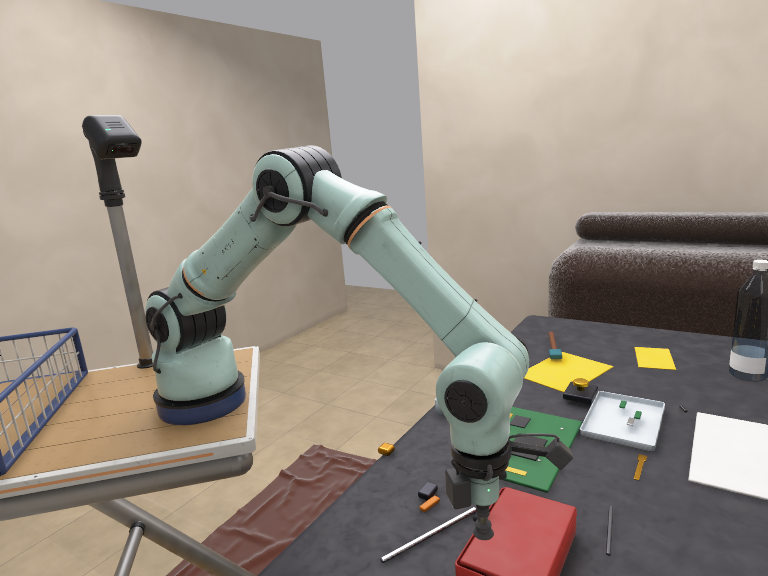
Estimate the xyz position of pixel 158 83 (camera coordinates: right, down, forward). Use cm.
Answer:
(-133.7, -121.2, 307.9)

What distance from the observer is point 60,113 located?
104.12 inches

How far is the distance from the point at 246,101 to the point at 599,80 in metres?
2.332

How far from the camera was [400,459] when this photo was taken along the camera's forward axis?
1.203m

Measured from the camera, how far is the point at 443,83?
2.888 meters

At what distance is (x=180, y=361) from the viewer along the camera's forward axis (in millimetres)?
952

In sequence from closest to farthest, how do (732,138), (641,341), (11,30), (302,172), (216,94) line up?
(302,172) → (641,341) → (732,138) → (11,30) → (216,94)

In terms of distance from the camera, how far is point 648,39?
2322mm

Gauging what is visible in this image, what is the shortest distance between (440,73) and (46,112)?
204.3 centimetres

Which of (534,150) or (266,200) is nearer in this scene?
(266,200)

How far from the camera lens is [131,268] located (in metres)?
1.199

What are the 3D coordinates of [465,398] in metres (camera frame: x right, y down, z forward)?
(0.086, 0.117, 0.551)

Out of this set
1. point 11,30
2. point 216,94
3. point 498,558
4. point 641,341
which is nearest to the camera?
point 498,558

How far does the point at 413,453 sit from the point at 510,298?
1937mm

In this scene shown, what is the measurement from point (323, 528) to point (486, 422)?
598mm

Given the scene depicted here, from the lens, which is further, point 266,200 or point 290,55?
point 290,55

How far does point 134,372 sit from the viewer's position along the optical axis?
1229mm

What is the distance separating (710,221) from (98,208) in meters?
2.974

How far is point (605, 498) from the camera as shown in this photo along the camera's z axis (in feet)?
3.357

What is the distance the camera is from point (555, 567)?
81.8 centimetres

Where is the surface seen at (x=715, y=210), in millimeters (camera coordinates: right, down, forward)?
(1503, -351, 2355)

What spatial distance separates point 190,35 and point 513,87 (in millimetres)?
2022
